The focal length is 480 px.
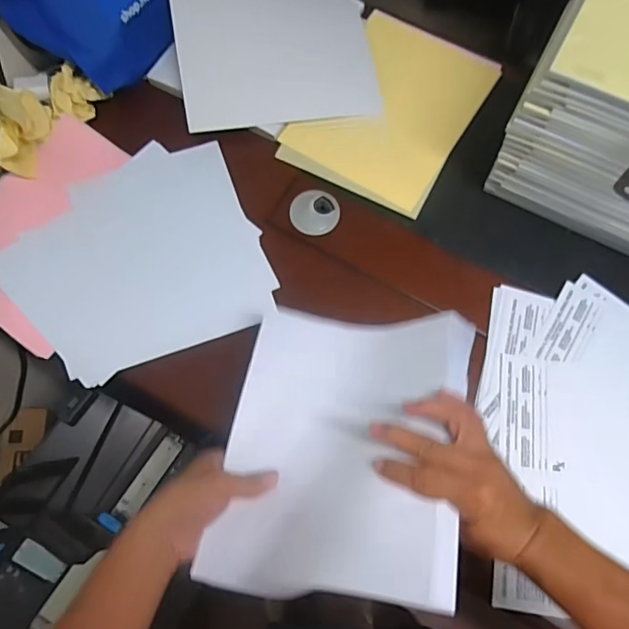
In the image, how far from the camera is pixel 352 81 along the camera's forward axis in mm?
721

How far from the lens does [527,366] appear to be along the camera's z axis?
58.8 centimetres

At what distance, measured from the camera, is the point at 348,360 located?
52.4 centimetres

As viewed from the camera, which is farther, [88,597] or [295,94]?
[295,94]

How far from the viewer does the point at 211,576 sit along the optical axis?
16.18 inches

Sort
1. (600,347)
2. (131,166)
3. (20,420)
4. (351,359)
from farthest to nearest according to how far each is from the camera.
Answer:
(20,420)
(131,166)
(600,347)
(351,359)

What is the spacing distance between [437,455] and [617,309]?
383mm

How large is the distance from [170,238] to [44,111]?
0.898ft

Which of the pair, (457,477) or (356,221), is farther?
(356,221)

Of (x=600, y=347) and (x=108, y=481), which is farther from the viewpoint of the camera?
(x=108, y=481)

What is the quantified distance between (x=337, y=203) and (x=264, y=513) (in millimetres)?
411

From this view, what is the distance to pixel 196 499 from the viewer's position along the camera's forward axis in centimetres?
42.5

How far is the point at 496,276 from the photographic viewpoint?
2.093ft

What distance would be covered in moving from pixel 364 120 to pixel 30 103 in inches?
18.49

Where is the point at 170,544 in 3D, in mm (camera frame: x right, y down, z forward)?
(-120, 192, 400)

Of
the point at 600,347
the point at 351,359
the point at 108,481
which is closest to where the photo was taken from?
the point at 351,359

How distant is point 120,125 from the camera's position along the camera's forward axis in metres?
0.707

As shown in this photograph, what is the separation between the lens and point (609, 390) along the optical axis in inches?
22.76

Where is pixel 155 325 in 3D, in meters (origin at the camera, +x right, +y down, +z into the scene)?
(-0.203, 0.014, 0.621)

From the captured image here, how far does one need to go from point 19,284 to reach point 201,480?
1.153 feet

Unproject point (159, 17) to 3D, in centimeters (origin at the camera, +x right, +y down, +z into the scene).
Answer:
(-21.9, -42.1, 69.8)

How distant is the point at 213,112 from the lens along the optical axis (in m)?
0.692

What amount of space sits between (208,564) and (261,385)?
173 millimetres
